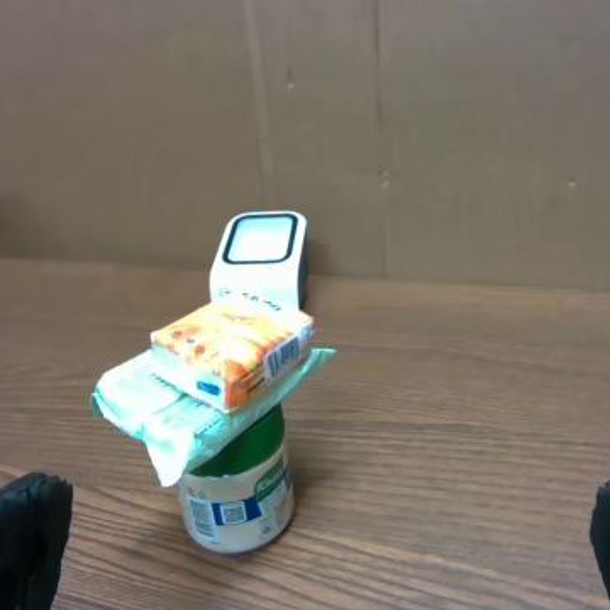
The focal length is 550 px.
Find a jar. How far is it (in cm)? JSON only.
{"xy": [238, 488], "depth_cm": 29.0}
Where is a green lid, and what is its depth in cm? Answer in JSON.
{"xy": [256, 443], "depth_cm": 28.9}
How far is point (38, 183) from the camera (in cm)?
78.4
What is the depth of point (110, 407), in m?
0.263
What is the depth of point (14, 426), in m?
0.438
